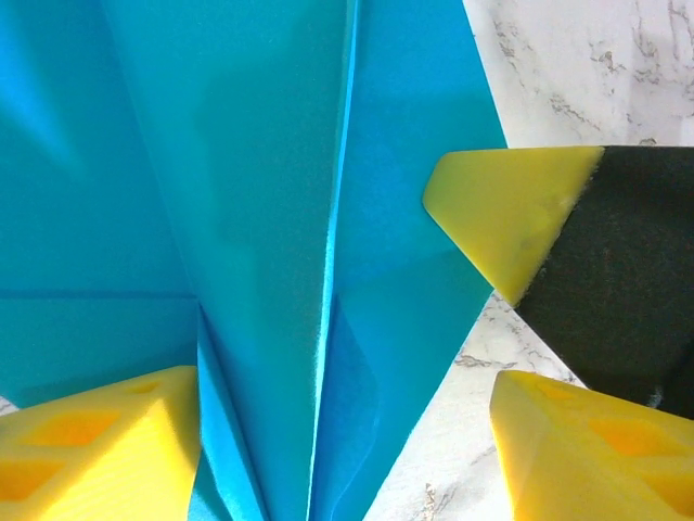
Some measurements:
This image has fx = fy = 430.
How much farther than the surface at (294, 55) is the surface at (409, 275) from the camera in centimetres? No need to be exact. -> The gap is 4 centimetres.
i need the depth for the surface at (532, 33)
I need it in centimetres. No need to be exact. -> It's about 14 centimetres away.
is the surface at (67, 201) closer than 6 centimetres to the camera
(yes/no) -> No
